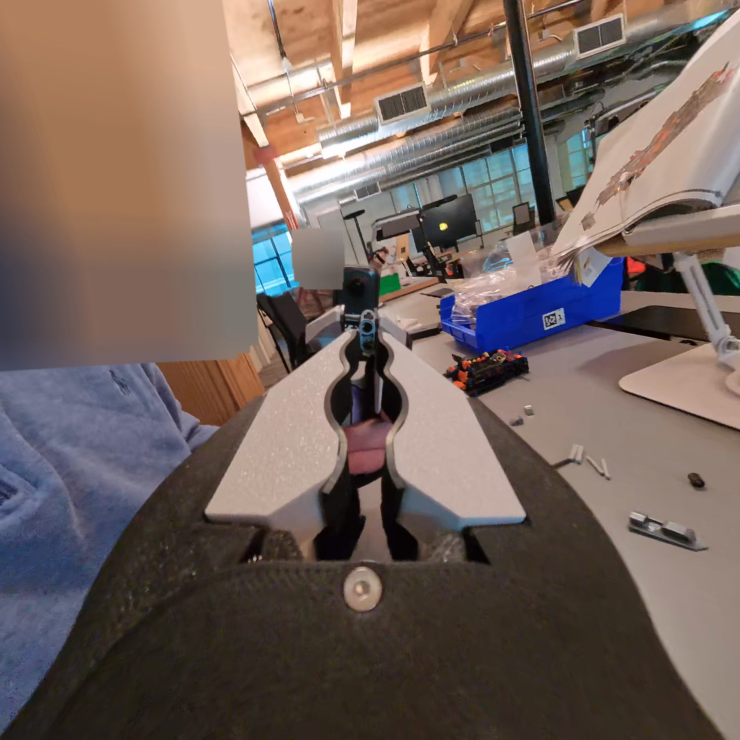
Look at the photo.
Is the grey table at pixel x=680, y=608 or is the blue bin at pixel x=524, y=308 the farther one from the camera? The blue bin.
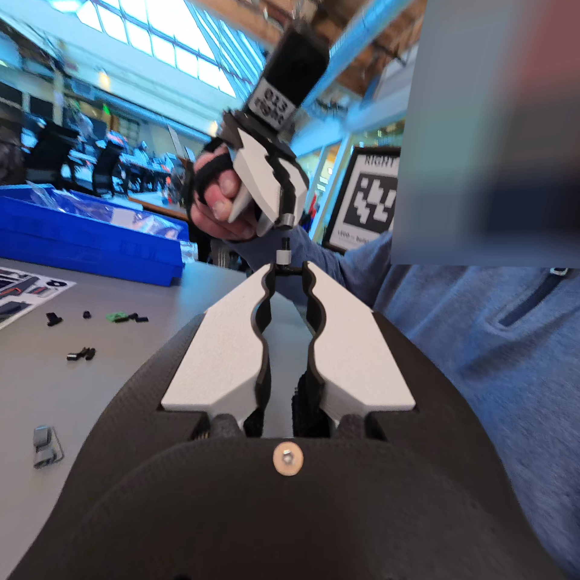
Is the spot at pixel x=140, y=220 or is the grey bush at pixel x=283, y=256 the farther one from the camera? The spot at pixel x=140, y=220.
